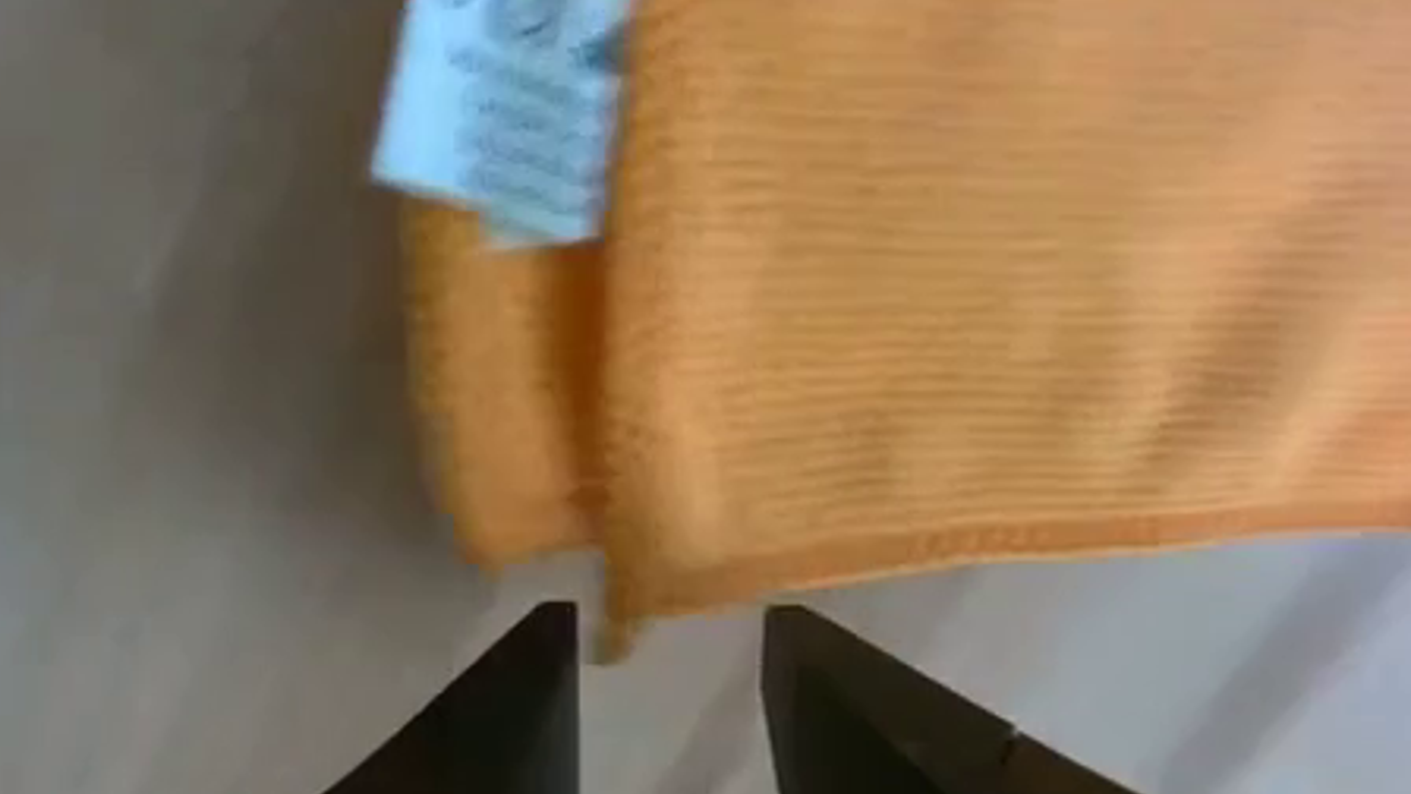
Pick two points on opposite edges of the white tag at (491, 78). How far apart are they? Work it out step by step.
Actual size ≈ 1.9 cm
Endpoints: (396, 58), (618, 105)
Size in the image = sqrt((618 - 396)^2 + (105 - 58)^2) = 227 px
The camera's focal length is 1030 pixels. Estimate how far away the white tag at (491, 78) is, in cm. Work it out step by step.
Depth = focal length * actual size / size in the image = 1030 * 1.9 / 227 = 8.6 cm
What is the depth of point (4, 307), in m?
0.09
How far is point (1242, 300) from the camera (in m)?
0.11
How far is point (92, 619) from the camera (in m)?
0.10
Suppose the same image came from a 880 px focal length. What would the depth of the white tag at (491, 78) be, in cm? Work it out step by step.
Depth = focal length * actual size / size in the image = 880 * 1.9 / 227 = 7.4 cm
